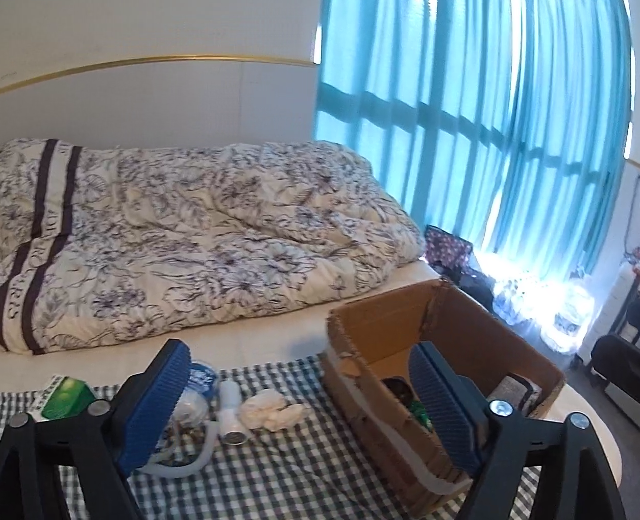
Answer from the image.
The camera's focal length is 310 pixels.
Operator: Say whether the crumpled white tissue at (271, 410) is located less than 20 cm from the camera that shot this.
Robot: No.
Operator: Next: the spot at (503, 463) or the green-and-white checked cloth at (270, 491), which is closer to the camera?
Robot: The spot at (503, 463) is closer to the camera.
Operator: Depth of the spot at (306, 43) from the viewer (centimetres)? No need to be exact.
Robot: It's 108 cm away.
